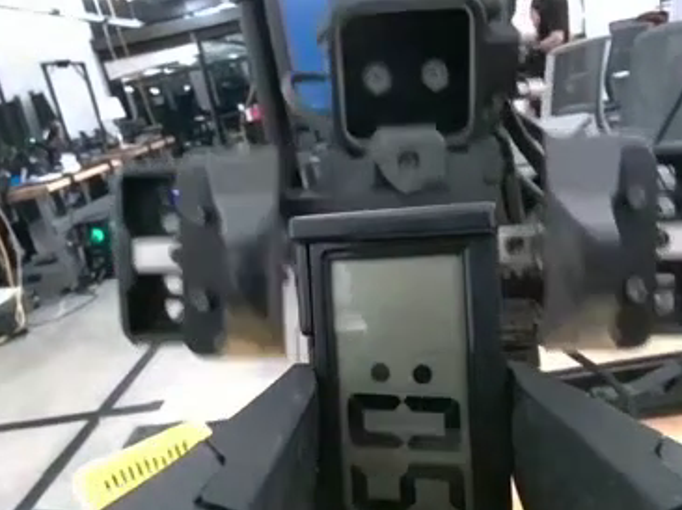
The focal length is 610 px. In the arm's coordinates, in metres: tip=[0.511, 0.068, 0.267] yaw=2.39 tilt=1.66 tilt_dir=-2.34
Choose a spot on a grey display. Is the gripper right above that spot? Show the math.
Grey display: pixel (397, 343)
Spot straight below the gripper: (407, 383)
Gap right in the image: about 0.000 m
Gap up in the image: about -0.010 m, ignoring height (the point only appears above the landing spot because of the viewpoint)
Image right, in the arm's axes = (cos(yaw), sin(yaw)) = (cos(2.39), sin(2.39)) = (-0.731, 0.683)
Image up, in the arm's axes = (-sin(yaw), cos(yaw)) = (-0.683, -0.731)
Move = gap right * image right + gap up * image up = 0.000 * (-0.731, 0.683) + (-0.010) * (-0.683, -0.731) = (0.007, 0.007) m
Goal = tip + move = (0.511, 0.068) + (0.007, 0.007) = (0.518, 0.075) m
Distance to move = sqrt(0.007^2 + 0.007^2) = 0.010 m
Lined up (within 0.02 m)? 0.010 < 0.02, so yes
